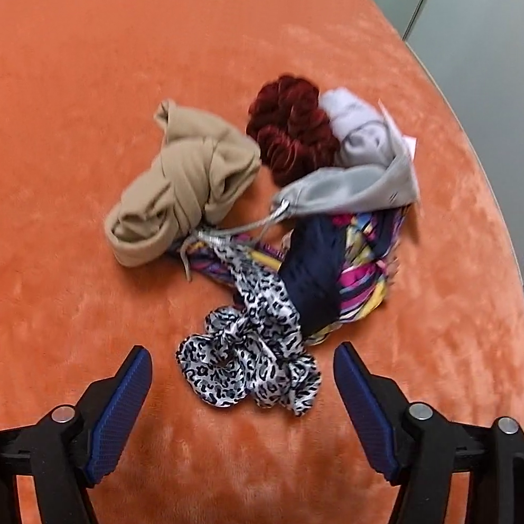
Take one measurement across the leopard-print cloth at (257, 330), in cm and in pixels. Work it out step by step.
Physical size ≈ 6.0 cm
Endpoints: (239, 400), (273, 271)
Apparent size = sqrt((273 - 239)^2 + (400 - 271)^2) = 133 px
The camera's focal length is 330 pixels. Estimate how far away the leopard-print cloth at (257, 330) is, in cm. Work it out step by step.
Depth = focal length * physical size / apparent size = 330 * 6.0 / 133 = 14.9 cm
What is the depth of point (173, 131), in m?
0.159
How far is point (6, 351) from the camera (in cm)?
13.0
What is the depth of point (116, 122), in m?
0.208
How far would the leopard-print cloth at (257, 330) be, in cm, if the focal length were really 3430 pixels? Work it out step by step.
Depth = focal length * physical size / apparent size = 3430 * 6.0 / 133 = 154.7 cm
